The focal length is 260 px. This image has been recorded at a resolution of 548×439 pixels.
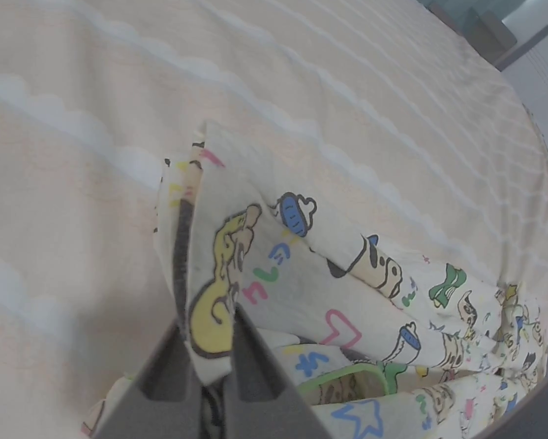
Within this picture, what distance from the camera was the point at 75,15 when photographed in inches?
3.77

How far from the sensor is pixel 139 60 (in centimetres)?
11.5

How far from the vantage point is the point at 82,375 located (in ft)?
0.251

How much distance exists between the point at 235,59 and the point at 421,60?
0.424 meters

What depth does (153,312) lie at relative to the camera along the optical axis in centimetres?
9.7

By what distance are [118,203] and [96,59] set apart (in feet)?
0.290

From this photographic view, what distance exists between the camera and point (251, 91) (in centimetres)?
15.2

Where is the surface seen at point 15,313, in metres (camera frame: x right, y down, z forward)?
(-0.096, 0.043, 0.066)

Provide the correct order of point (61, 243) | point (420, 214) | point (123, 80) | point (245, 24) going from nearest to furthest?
1. point (61, 243)
2. point (123, 80)
3. point (245, 24)
4. point (420, 214)

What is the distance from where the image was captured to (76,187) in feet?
0.289

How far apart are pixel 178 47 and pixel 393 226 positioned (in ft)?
0.650

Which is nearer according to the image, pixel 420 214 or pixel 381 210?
pixel 381 210

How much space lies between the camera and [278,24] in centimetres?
19.4

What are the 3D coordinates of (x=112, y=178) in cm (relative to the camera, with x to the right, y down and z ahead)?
(-7.1, -1.6, 9.8)

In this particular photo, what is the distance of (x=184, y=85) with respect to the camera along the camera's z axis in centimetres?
12.7

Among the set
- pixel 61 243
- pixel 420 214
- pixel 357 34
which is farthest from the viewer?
pixel 357 34

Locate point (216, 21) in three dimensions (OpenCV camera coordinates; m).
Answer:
(-0.037, -0.151, 0.155)

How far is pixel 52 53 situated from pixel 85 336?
0.148 m

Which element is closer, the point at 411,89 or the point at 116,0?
the point at 116,0

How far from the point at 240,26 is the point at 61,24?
136mm

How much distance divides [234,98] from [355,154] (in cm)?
10.0

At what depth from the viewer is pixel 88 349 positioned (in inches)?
3.16

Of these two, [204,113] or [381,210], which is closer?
[204,113]
